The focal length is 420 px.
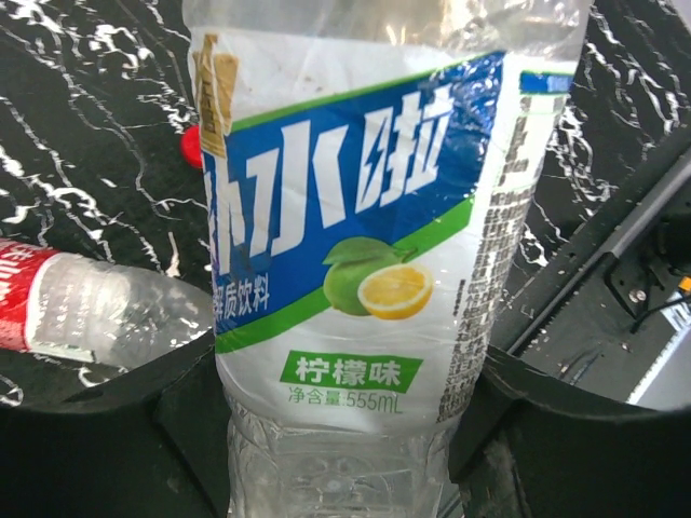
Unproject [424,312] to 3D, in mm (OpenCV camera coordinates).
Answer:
(13, 8, 71)

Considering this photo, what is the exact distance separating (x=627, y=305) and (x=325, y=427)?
45.9 cm

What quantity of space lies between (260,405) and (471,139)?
6.4cm

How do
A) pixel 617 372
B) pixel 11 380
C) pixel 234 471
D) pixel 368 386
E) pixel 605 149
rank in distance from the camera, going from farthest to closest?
pixel 605 149, pixel 617 372, pixel 11 380, pixel 234 471, pixel 368 386

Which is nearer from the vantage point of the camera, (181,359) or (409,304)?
(409,304)

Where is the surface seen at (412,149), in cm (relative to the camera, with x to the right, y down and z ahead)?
(0.9, -1.6, 5.8)

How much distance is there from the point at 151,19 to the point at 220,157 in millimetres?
351

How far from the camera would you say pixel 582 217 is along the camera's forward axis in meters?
0.440

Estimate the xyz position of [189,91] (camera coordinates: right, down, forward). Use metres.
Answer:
(-0.127, -0.138, 0.335)

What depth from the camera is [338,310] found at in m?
0.071

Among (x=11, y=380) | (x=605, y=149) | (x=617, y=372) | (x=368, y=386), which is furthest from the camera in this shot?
(x=605, y=149)

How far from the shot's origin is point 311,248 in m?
0.066

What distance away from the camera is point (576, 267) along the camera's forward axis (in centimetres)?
43.4

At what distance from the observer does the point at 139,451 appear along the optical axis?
0.220 feet

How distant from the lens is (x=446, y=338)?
2.94 inches

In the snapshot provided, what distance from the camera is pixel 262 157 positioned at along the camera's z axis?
0.061 metres

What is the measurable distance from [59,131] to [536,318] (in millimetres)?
439

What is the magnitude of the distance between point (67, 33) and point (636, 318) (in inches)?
22.82

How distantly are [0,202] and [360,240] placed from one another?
0.333 meters

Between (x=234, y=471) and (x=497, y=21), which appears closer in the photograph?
(x=497, y=21)

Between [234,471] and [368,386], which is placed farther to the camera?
[234,471]

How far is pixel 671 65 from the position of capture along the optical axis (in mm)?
507

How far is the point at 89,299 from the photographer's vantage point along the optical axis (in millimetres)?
254
